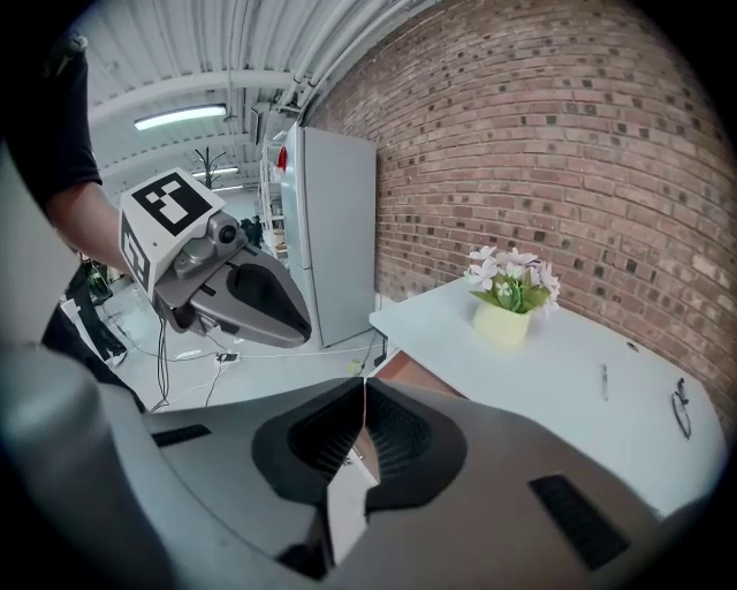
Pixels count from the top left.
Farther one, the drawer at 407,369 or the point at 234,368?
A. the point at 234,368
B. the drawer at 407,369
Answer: A. the point at 234,368
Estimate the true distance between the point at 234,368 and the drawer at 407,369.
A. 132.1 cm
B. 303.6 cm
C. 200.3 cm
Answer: A. 132.1 cm
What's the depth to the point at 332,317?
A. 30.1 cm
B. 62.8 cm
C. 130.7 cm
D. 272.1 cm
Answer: C. 130.7 cm
